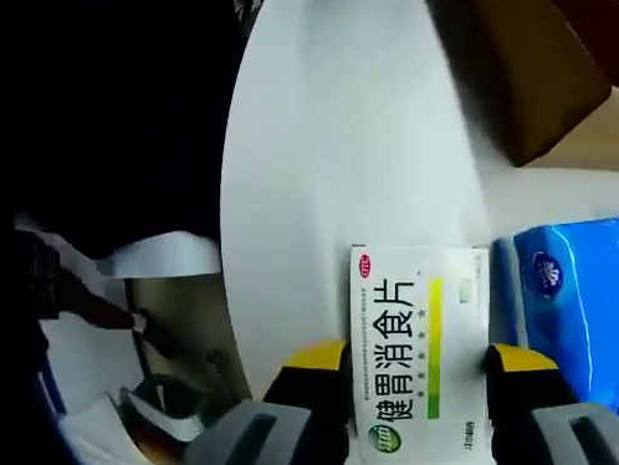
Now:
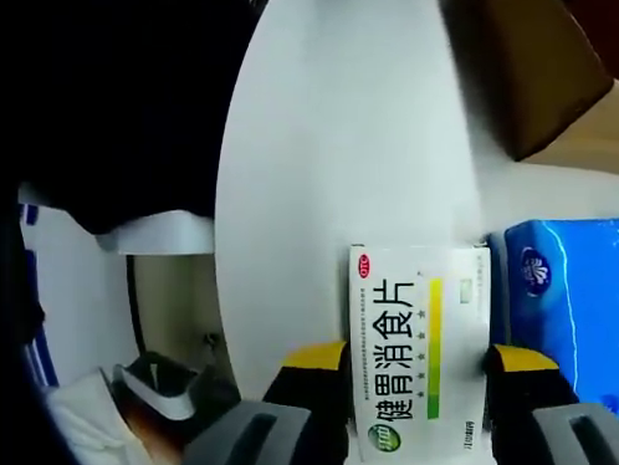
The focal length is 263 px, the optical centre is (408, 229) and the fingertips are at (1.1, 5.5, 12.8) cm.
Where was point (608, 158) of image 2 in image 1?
[605, 157]
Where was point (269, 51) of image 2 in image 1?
[263, 61]
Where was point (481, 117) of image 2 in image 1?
[480, 123]
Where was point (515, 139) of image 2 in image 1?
[516, 145]
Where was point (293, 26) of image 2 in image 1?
[286, 35]
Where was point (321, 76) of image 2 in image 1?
[318, 86]
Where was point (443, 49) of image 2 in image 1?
[436, 55]
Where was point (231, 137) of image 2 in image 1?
[232, 147]
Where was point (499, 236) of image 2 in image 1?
[508, 241]
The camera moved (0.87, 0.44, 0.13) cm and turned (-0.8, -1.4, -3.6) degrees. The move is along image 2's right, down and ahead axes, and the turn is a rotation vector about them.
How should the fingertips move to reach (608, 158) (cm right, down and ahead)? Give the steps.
Same point in image 1: (605, 157)
Lens distortion: too large to triangulate
Depth ~ 13.8 cm
Right of the camera ~ 13.9 cm
Down from the camera ~ -5.0 cm
Offset = (right, down, depth) - fingertips = (13.9, -5.0, 13.8) - (1.1, 5.5, 12.8) = (12.8, -10.5, 1.0) cm
Would the fingertips close on that exact spot? no
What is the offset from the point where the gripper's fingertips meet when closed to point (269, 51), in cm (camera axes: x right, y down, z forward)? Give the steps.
Same point in image 1: (263, 61)
Lens distortion: too large to triangulate
Depth ~ 15.6 cm
Right of the camera ~ -11.5 cm
Down from the camera ~ -14.7 cm
Offset = (right, down, depth) - fingertips = (-11.5, -14.7, 15.6) - (1.1, 5.5, 12.8) = (-12.6, -20.2, 2.8) cm
Would the fingertips close on that exact spot? no
